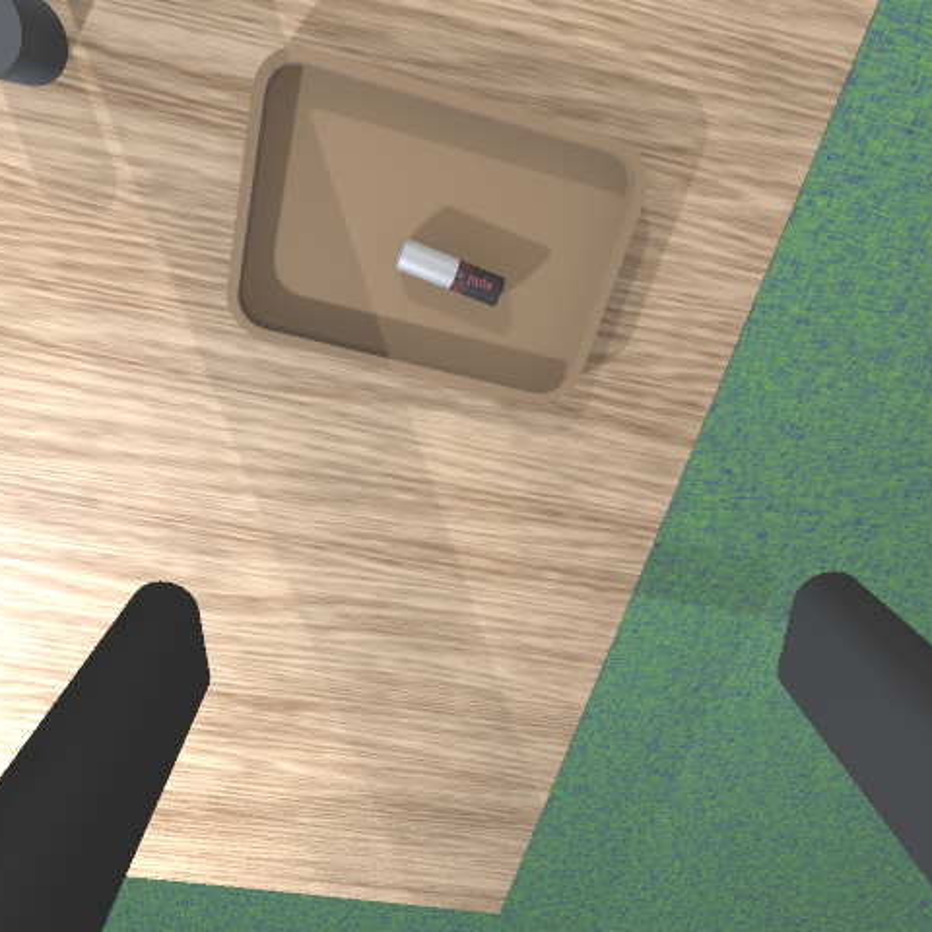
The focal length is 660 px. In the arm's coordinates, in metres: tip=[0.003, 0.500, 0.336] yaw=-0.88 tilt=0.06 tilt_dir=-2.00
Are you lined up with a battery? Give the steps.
Battery: pixel (449, 272)
Spot straight below the gripper: (429, 305)
Error right in the image: about 0.009 m
Error up in the image: about 0.017 m
Image right, in the arm's axes = (cos(yaw), sin(yaw)) = (cos(-0.88), sin(-0.88)) = (0.637, -0.771)
Image up, in the arm's axes = (-sin(yaw), cos(yaw)) = (0.771, 0.637)
Move = error right * image right + error up * image up = 0.009 * (0.637, -0.771) + 0.017 * (0.771, 0.637) = (0.019, 0.004) m
Goal = tip + move = (0.003, 0.500) + (0.019, 0.004) = (0.022, 0.504) m
Distance to move = sqrt(0.019^2 + 0.004^2) = 0.019 m
Lined up (within 0.02 m)? 0.019 < 0.02, so yes
